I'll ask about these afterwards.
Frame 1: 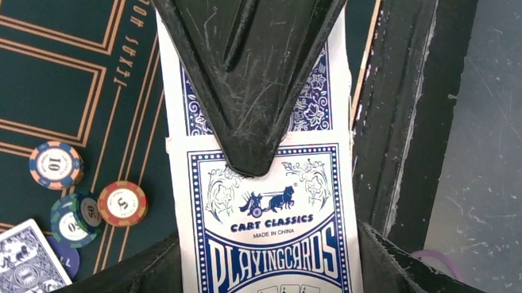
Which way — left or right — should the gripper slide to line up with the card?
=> left
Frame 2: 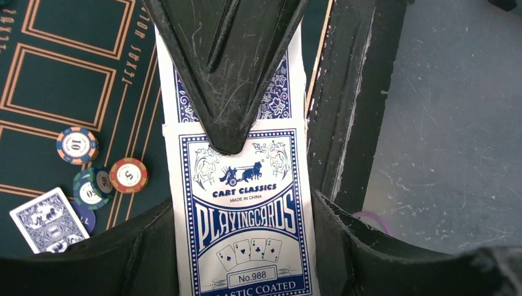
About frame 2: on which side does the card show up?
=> left
